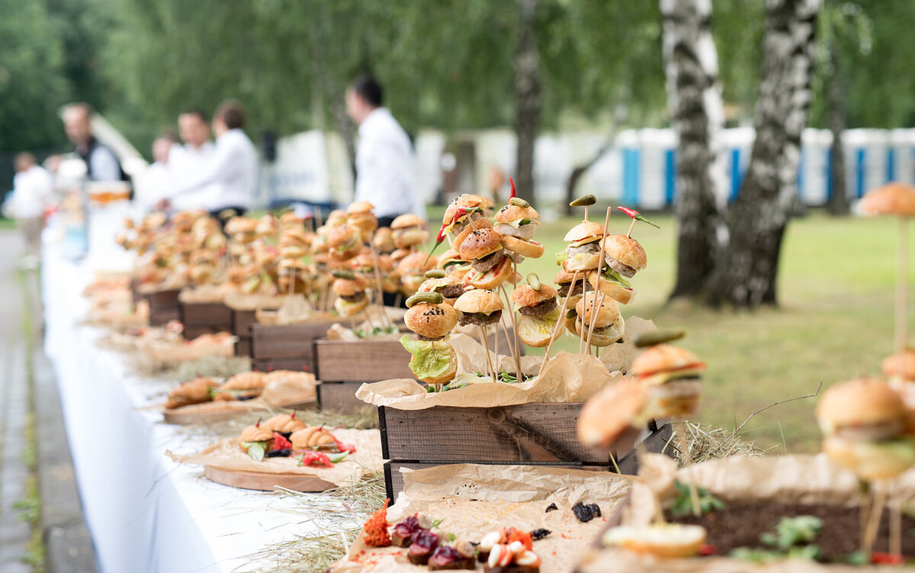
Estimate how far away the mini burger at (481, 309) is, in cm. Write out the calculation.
Edges: (453, 307), (503, 307)
True span ≈ 9.3 cm
Span in the image = 503 - 453 = 50 px
Focal length ≈ 870 px
Depth = focal length × true span / span in the image = 870 × 9.3 / 50 = 161.8 cm
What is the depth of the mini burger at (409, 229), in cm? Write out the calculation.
Edges: (392, 232), (429, 232)
True span ≈ 11.5 cm
Span in the image = 429 - 392 = 37 px
Depth = focal length × true span / span in the image = 870 × 11.5 / 37 = 270.4 cm
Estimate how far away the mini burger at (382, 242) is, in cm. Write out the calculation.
Edges: (384, 227), (384, 253)
True span ≈ 8.1 cm
Span in the image = 253 - 227 = 26 px
Depth = focal length × true span / span in the image = 870 × 8.1 / 26 = 271.0 cm
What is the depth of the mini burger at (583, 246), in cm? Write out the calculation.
Edges: (584, 220), (584, 271)
True span ≈ 9.1 cm
Span in the image = 271 - 220 = 51 px
Depth = focal length × true span / span in the image = 870 × 9.1 / 51 = 155.2 cm
